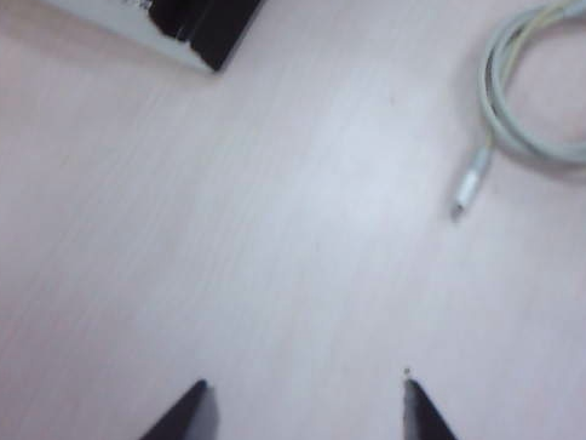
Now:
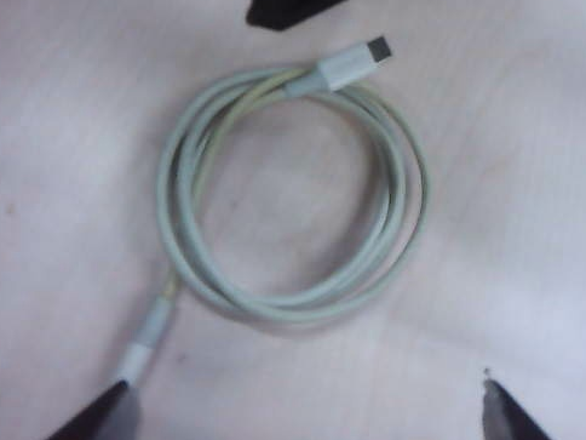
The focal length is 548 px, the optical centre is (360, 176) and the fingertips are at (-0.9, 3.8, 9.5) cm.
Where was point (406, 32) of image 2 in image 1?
out of view
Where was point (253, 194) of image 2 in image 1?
[539, 88]
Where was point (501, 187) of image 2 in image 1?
out of view
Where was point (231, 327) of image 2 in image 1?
[529, 175]
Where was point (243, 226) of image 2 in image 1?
[533, 108]
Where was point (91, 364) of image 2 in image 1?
[440, 191]
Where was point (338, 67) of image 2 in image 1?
out of view
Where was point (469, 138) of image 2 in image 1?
out of view
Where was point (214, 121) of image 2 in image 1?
[512, 39]
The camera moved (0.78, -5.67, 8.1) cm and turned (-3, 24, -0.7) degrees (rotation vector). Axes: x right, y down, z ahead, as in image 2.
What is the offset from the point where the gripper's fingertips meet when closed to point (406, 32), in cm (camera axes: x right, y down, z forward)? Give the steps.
Same point in image 1: out of view, so can't triangulate
Depth by eye ≈ 19.6 cm
Right of the camera = (x − centre x) × depth / focal length = (406 − 360) × 19.6 / 548 = 1.6 cm
Down from the camera = (y − centre y) × depth / focal length = (32 − 176) × 19.6 / 548 = -5.2 cm
Offset = (right, down, depth) − fingertips = (1.6, -5.2, 19.6) − (-0.9, 3.8, 9.5) = (2.5, -9.0, 10.1) cm
Between the fingers? no
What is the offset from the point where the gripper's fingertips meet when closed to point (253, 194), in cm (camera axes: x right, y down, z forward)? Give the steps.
Same point in image 1: (539, 88)
Lens distortion: small
With the camera's turn undone = (539, 88) rotated by (3, -24, 0.7) degrees = (305, 63)
Disparity in y = 63 − 194 = -131 px
Pixels from centre = 63 − 176 = -113 px
Depth = (focal length × move down − pixels from centre × move ahead) / disparity = (548 × (-5.67) − (-113) × 8.1) / (-131) = (-3107.16 − (-915.3)) / (-131) = -2191.86 / (-131) = 16.7 cm
Right of the camera = (x − centre x) × depth / focal length = (253 − 360) × 16.7 / 548 = -3.3 cm
Down from the camera = (y − centre y) × depth / focal length = (194 − 176) × 16.7 / 548 = 0.5 cm
Offset = (right, down, depth) − fingertips = (-3.3, 0.5, 16.7) − (-0.9, 3.8, 9.5) = (-2.4, -3.3, 7.2) cm
Between the fingers? no
